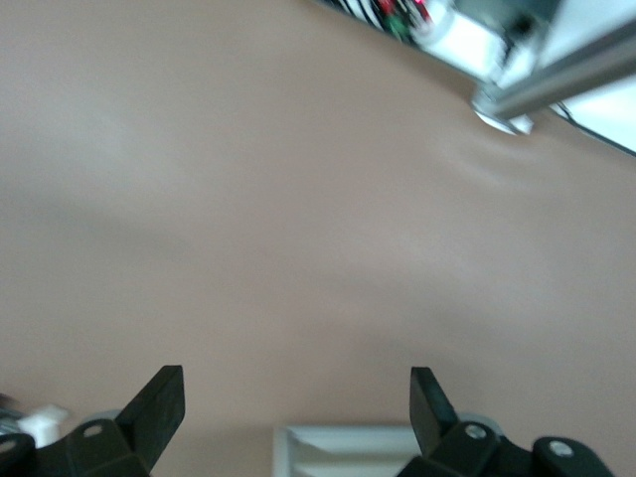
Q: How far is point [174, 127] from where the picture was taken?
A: 45.8 centimetres
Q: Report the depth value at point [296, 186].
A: 48.2 centimetres
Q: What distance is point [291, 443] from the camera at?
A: 47.0 centimetres
